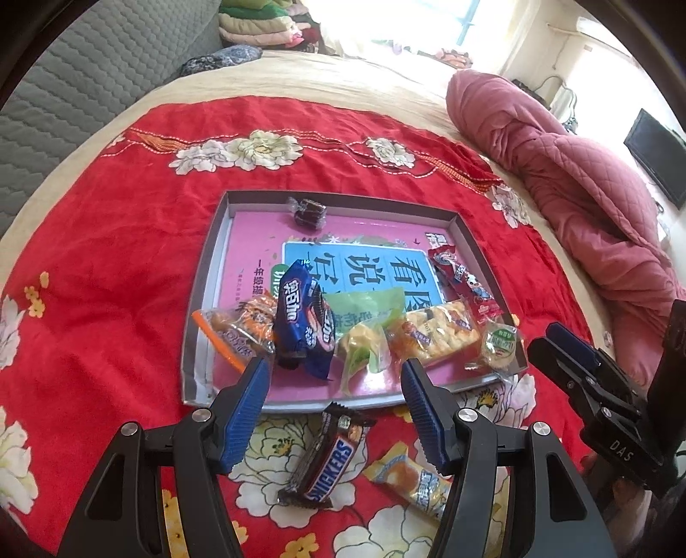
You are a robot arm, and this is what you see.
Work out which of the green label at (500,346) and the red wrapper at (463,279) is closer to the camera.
the green label
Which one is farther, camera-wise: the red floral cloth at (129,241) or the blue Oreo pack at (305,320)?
the red floral cloth
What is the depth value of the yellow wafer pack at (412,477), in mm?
approximately 154 millimeters
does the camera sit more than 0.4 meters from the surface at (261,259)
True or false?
false
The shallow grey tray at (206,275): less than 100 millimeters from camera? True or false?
false
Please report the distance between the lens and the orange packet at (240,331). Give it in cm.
approximately 16.3 centimeters
